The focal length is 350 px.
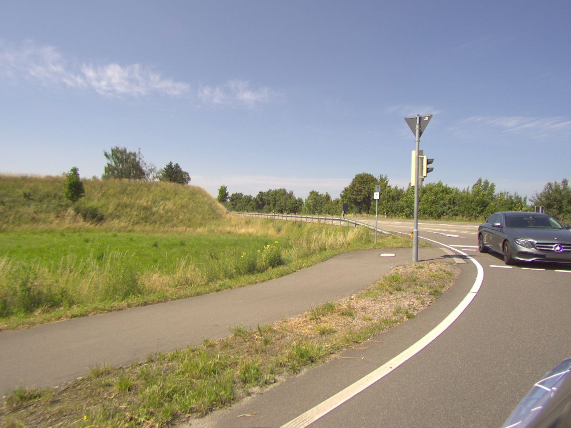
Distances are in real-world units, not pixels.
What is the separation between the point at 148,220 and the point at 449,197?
42.8 m

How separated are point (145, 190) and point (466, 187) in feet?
154

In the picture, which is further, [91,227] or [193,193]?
[193,193]

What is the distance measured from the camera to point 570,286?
7483 millimetres

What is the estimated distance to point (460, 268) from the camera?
986cm

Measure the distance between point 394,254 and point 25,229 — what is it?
37171mm

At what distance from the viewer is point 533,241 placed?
32.8ft

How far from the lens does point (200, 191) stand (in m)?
62.8

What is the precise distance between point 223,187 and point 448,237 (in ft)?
177

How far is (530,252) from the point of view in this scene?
9.94 m

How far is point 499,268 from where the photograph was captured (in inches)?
381

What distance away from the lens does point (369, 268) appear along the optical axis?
10.5m

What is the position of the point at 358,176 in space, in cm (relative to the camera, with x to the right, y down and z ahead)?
(1506, -758, 7500)

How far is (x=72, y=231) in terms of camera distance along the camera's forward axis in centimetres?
3665

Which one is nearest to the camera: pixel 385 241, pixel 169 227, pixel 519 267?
pixel 519 267

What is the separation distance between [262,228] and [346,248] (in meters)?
31.0

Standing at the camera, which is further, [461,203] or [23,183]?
[461,203]

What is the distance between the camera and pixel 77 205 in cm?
4036

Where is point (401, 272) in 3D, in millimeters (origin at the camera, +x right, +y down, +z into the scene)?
(2995, 1458, 9465)

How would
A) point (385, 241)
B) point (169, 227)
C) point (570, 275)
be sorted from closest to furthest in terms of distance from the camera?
point (570, 275), point (385, 241), point (169, 227)

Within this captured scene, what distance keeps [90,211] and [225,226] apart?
18.3m

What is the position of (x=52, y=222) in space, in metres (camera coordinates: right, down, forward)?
(-25.40, 0.90, 36.94)

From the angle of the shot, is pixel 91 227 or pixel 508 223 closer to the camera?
pixel 508 223
